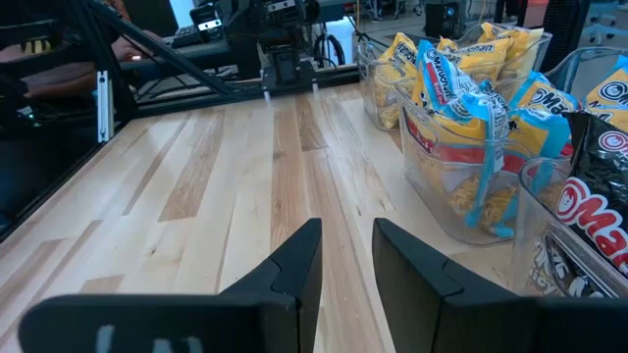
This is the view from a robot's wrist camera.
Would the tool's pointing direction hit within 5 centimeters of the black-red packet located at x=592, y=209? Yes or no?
No.
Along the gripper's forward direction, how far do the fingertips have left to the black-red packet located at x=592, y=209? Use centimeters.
Approximately 2.1 centimeters.
